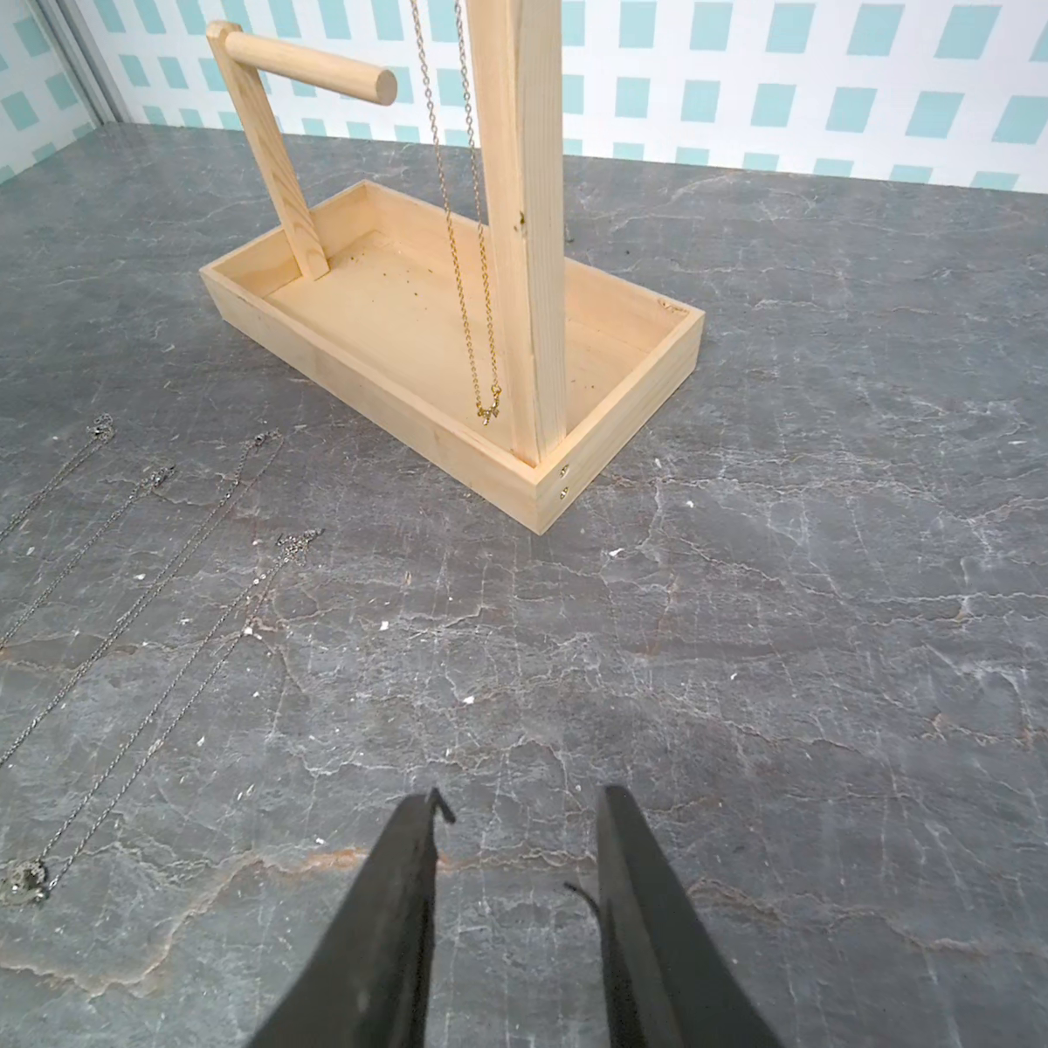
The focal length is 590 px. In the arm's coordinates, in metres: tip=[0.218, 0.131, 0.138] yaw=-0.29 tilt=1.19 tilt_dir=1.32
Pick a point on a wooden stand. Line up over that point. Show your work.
Wooden stand: pixel (380, 399)
Spot straight below the gripper: (549, 958)
Error right in the image ≈ -0.089 m
Error up in the image ≈ 0.239 m
Image right, in the arm's axes = (cos(yaw), sin(yaw)) = (cos(-0.29), sin(-0.29)) = (0.958, -0.286)
Image up, in the arm's axes = (-sin(yaw), cos(yaw)) = (0.286, 0.958)
Move = error right · image right + error up · image up = -0.089 · (0.958, -0.286) + 0.239 · (0.286, 0.958) = (-0.017, 0.254) m
Target = tip + move = (0.218, 0.131) + (-0.017, 0.254) = (0.201, 0.385) m
Length of the move = √((-0.017)² + 0.254²) = 0.255 m
Already lined up (within 0.02 m)? 0.255 ≥ 0.02, so no
